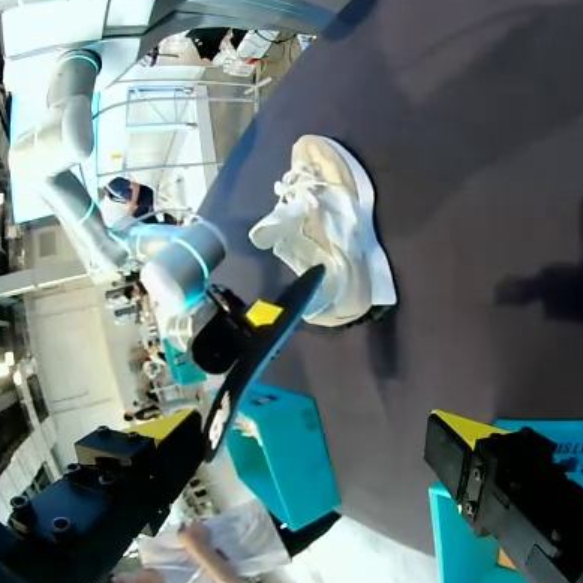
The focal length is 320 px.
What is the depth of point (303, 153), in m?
0.426
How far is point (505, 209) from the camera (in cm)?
27.1
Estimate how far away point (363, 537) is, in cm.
208.1
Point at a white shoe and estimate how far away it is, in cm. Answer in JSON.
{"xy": [319, 222], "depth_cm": 37.5}
